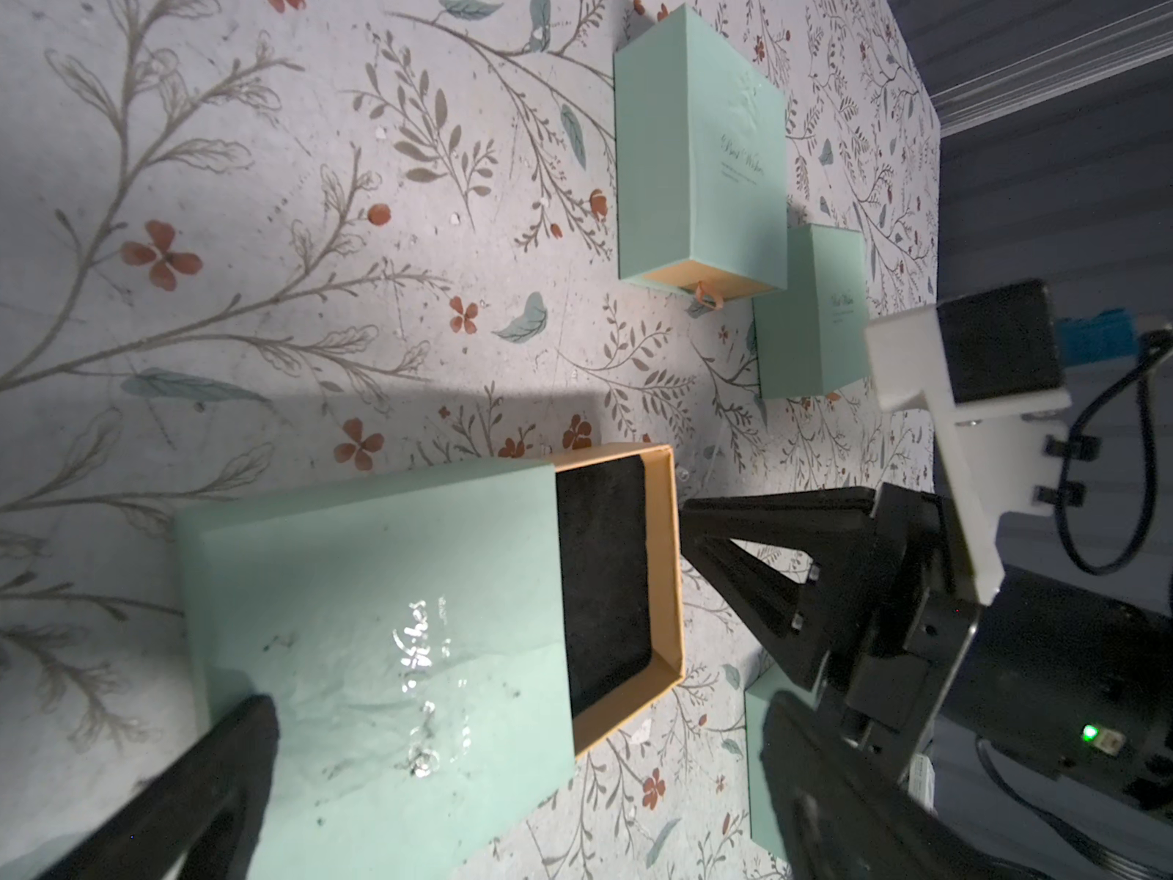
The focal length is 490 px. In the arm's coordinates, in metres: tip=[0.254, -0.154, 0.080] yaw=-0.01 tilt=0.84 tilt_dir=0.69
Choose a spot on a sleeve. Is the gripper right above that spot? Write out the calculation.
Sleeve: pixel (377, 611)
Spot straight below the gripper: (450, 680)
Error right in the picture ≈ -0.018 m
Error up in the picture ≈ 0.018 m
Picture right, in the arm's axes = (cos(yaw), sin(yaw)) = (cos(-0.01), sin(-0.01)) = (1.000, -0.010)
Picture up, in the arm's axes = (-sin(yaw), cos(yaw)) = (0.010, 1.000)
Move = error right · picture right + error up · picture up = -0.018 · (1.000, -0.010) + 0.018 · (0.010, 1.000) = (-0.018, 0.018) m
New position = tip + move = (0.254, -0.154) + (-0.018, 0.018) = (0.236, -0.136) m
Distance to move = √((-0.018)² + 0.018²) = 0.025 m
Lined up (within 0.02 m)? 0.025 ≥ 0.02, so no
